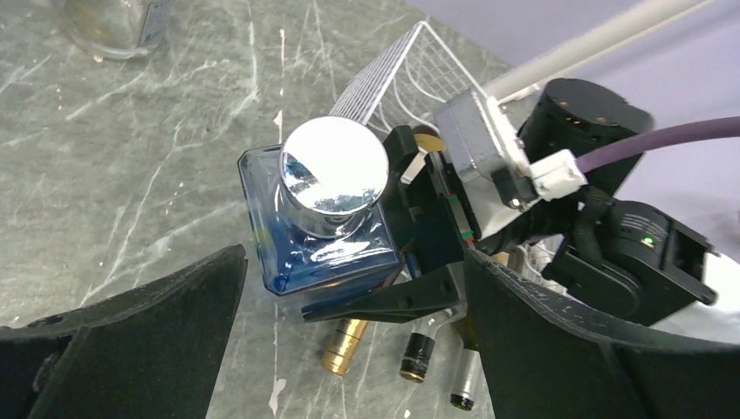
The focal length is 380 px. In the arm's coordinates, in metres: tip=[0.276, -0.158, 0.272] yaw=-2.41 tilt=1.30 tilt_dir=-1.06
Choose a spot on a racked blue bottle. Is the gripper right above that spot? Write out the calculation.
Racked blue bottle: at (314, 179)
Spot straight below the gripper: (353, 256)
Error right in the picture ≈ -0.034 m
Error up in the picture ≈ 0.014 m
Picture right, in the arm's axes = (cos(yaw), sin(yaw)) = (cos(-2.41), sin(-2.41)) = (-0.744, -0.668)
Picture up, in the arm's axes = (-sin(yaw), cos(yaw)) = (0.668, -0.744)
Move = error right · picture right + error up · picture up = -0.034 · (-0.744, -0.668) + 0.014 · (0.668, -0.744) = (0.035, 0.012) m
New position = tip + move = (0.276, -0.158) + (0.035, 0.012) = (0.311, -0.146) m
Length of the move = √(0.035² + 0.012²) = 0.037 m
Lined up (within 0.02 m)? 0.037 ≥ 0.02, so no
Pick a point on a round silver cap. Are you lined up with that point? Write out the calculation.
Round silver cap: at (332, 153)
Spot straight below the gripper: (353, 256)
Error right in the picture ≈ -0.030 m
Error up in the picture ≈ 0.024 m
Picture right, in the arm's axes = (cos(yaw), sin(yaw)) = (cos(-2.41), sin(-2.41)) = (-0.744, -0.668)
Picture up, in the arm's axes = (-sin(yaw), cos(yaw)) = (0.668, -0.744)
Move = error right · picture right + error up · picture up = -0.030 · (-0.744, -0.668) + 0.024 · (0.668, -0.744) = (0.038, 0.002) m
New position = tip + move = (0.276, -0.158) + (0.038, 0.002) = (0.314, -0.156) m
Length of the move = √(0.038² + 0.002²) = 0.038 m
Lined up (within 0.02 m)? 0.038 ≥ 0.02, so no
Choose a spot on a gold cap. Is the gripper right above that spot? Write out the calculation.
Gold cap: at (347, 345)
Spot straight below the gripper: (353, 256)
Error right in the picture ≈ 0.150 m
Error up in the picture ≈ -0.034 m
Picture right, in the arm's axes = (cos(yaw), sin(yaw)) = (cos(-2.41), sin(-2.41)) = (-0.744, -0.668)
Picture up, in the arm's axes = (-sin(yaw), cos(yaw)) = (0.668, -0.744)
Move = error right · picture right + error up · picture up = 0.150 · (-0.744, -0.668) + (-0.034) · (0.668, -0.744) = (-0.134, -0.075) m
New position = tip + move = (0.276, -0.158) + (-0.134, -0.075) = (0.142, -0.233) m
Length of the move = √((-0.134)² + (-0.075)²) = 0.154 m
Lined up (within 0.02 m)? 0.154 ≥ 0.02, so no
